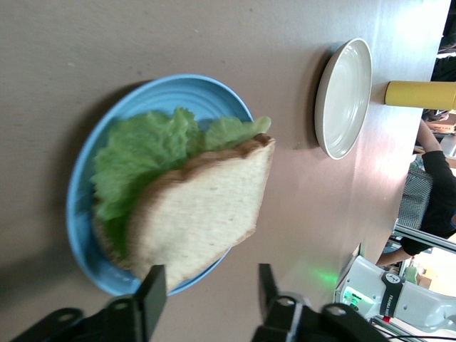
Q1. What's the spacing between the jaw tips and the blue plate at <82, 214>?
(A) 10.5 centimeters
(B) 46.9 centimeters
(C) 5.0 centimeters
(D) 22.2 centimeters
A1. A

